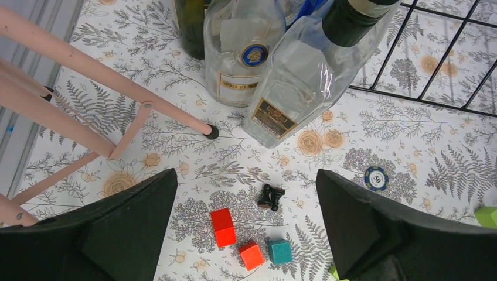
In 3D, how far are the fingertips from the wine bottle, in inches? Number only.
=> 9.7
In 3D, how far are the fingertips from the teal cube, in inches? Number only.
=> 8.6
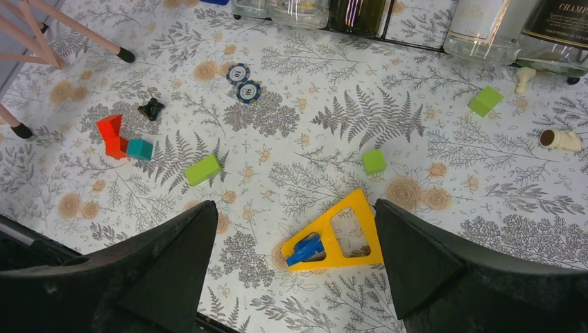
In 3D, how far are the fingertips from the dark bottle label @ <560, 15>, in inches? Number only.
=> 15.4
